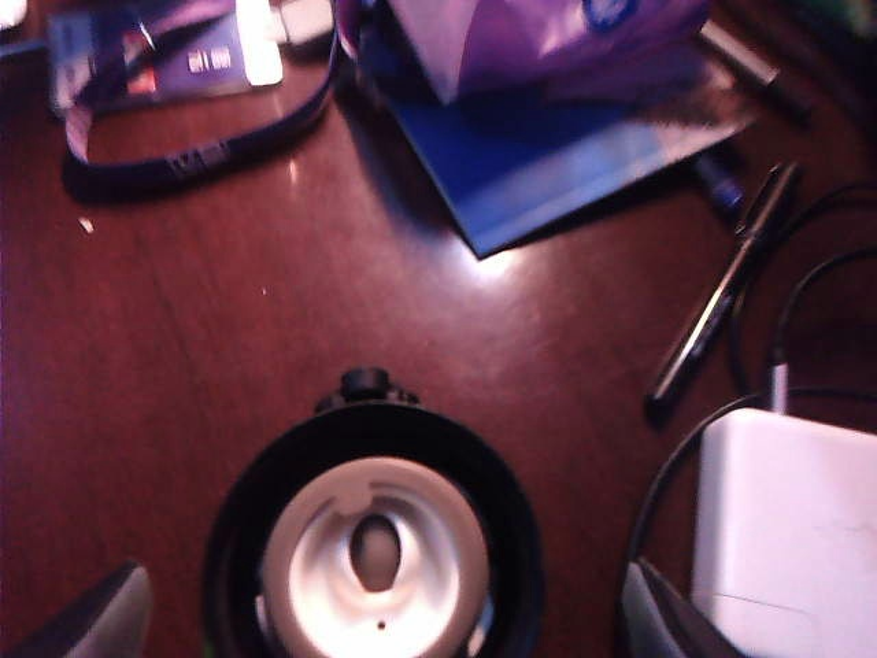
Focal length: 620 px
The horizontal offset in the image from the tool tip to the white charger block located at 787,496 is 12 cm to the right.
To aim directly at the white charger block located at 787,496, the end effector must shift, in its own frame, down.
